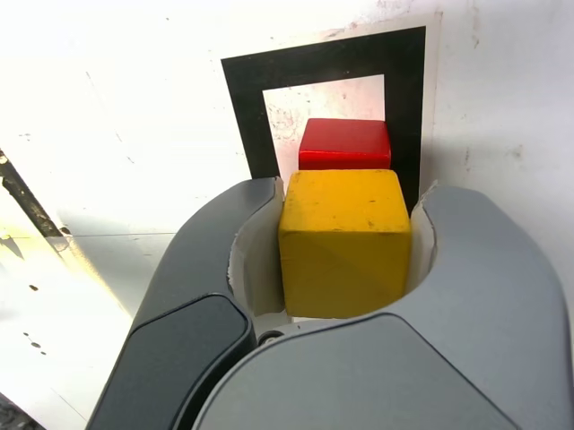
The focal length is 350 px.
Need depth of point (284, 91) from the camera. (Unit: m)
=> 0.181 metres
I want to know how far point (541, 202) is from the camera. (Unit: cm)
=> 19.3 centimetres
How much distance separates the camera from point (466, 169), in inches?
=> 7.4 inches
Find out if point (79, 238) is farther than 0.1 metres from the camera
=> Yes
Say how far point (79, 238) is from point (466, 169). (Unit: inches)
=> 11.0 inches
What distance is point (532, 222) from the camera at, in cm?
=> 20.1 centimetres
